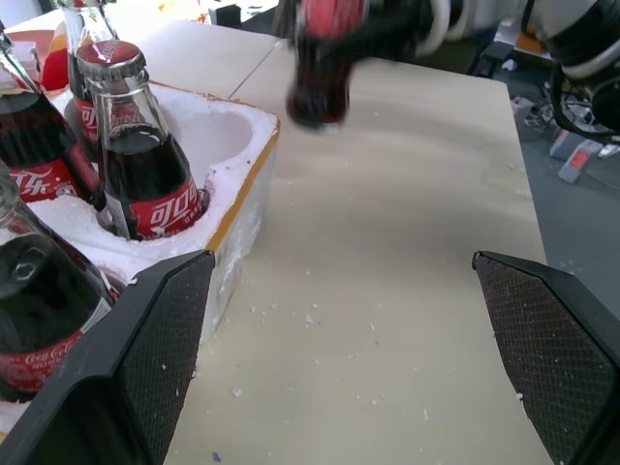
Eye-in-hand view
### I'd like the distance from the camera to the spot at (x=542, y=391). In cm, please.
7.3

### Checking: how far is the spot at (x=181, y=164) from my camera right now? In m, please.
0.217

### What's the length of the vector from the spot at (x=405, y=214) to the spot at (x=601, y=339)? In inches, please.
12.9

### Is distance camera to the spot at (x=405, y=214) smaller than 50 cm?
Yes

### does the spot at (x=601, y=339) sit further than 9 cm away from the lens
No

